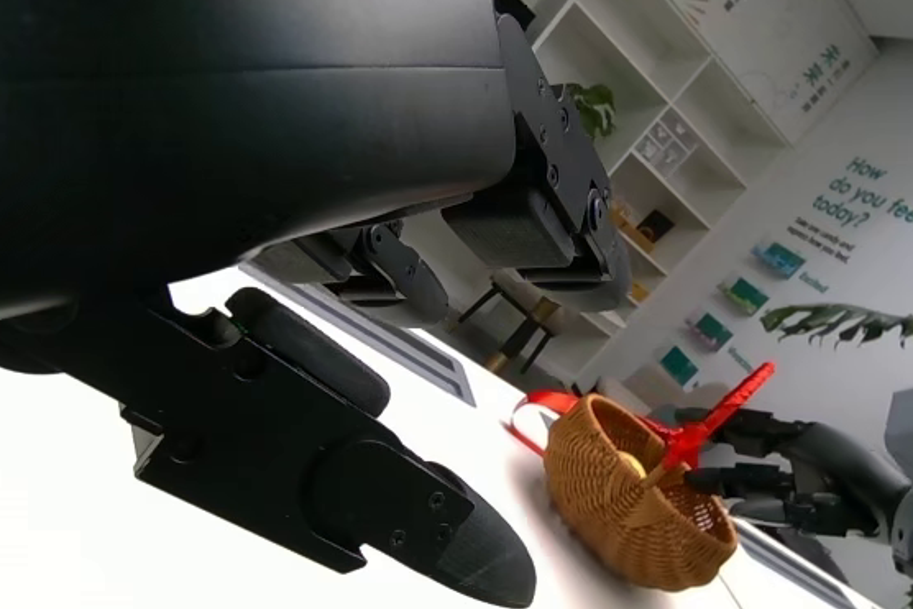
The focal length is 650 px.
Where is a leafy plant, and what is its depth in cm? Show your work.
Pixel: (593, 100)
Opposite edges: (587, 88), (610, 133)
Apparent span = √((610 − 587)² + (133 − 88)²) = 51 px
Real span ≈ 29.3 cm
Distance = focal length × real span ÷ apparent span = 650 × 29.3 ÷ 51 = 373.4 cm
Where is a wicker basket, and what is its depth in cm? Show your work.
Pixel: (662, 534)
Opposite edges: (557, 420), (706, 582)
Apparent span = √((706 − 557)² + (582 − 420)²) = 220 px
Real span ≈ 17.3 cm
Distance = focal length × real span ÷ apparent span = 650 × 17.3 ÷ 220 = 51.1 cm
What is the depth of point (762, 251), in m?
3.57
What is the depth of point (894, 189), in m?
3.13
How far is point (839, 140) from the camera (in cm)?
351.8
